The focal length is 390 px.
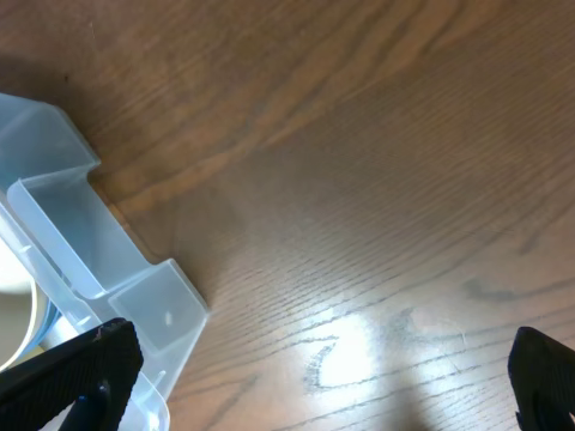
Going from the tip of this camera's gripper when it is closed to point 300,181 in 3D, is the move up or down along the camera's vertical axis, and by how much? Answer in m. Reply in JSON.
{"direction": "up", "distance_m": 0.063}

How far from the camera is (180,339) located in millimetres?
323

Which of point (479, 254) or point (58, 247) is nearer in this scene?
point (58, 247)

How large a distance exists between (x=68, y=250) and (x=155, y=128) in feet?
0.413

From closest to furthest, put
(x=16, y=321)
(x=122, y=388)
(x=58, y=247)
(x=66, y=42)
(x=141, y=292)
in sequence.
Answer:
(x=122, y=388)
(x=58, y=247)
(x=141, y=292)
(x=66, y=42)
(x=16, y=321)

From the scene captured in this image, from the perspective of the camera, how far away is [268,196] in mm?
330

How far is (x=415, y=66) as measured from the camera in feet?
0.947

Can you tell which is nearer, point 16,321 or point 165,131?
point 165,131

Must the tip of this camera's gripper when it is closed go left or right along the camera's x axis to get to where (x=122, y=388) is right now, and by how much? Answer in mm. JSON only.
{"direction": "left", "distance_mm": 47}

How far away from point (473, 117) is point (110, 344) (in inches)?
11.38

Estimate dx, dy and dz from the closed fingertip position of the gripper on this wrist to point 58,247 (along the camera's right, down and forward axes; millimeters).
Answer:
(-152, -14, 162)

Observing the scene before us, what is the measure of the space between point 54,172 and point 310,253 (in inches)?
8.03

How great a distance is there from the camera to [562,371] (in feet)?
0.225

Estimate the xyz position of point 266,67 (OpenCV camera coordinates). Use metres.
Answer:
(-0.016, -0.117, 0.309)

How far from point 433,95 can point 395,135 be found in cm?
4.1

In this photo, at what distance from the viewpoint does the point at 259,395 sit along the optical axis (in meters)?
0.372

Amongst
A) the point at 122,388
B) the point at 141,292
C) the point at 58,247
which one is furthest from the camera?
the point at 141,292

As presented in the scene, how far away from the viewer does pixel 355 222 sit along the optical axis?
0.321 metres

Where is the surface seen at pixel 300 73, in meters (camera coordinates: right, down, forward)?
(0.011, -0.112, 0.305)

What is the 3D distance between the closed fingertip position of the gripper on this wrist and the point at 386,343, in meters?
0.269

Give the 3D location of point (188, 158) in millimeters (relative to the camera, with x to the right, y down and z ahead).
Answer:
(-82, -48, 335)

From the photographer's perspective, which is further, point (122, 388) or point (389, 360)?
point (389, 360)

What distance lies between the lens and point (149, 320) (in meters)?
0.299

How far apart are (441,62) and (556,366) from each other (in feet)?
0.877

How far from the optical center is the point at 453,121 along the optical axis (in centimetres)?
29.2

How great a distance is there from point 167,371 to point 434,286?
0.223 meters

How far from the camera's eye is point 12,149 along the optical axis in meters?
0.281
